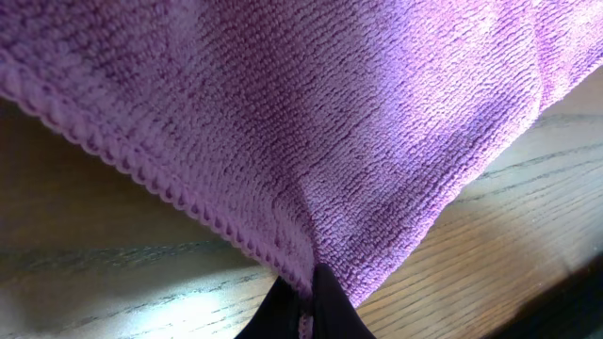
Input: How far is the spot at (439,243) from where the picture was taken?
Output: 14.2 centimetres
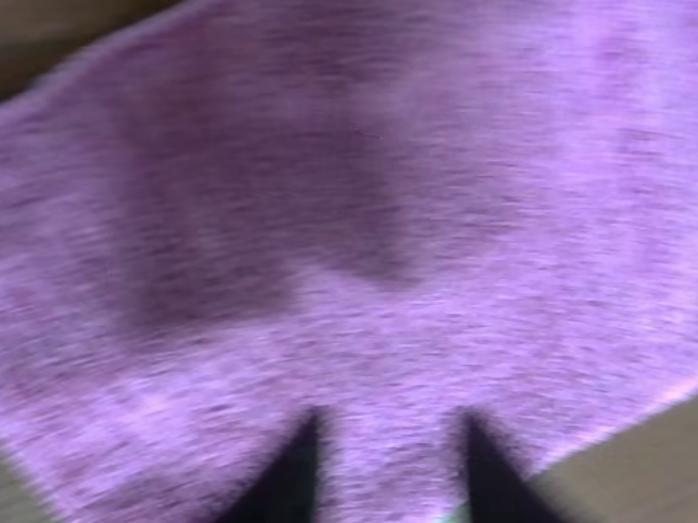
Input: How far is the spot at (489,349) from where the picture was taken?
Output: 13.8 centimetres
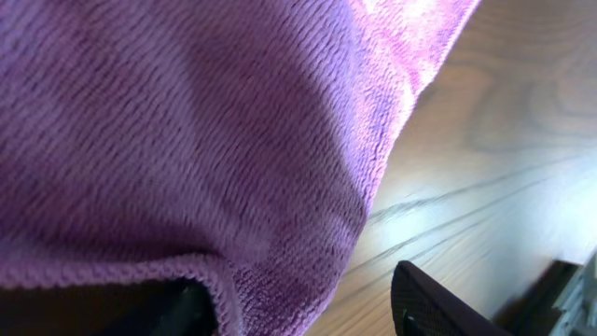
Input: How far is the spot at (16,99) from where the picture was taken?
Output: 6.5 centimetres
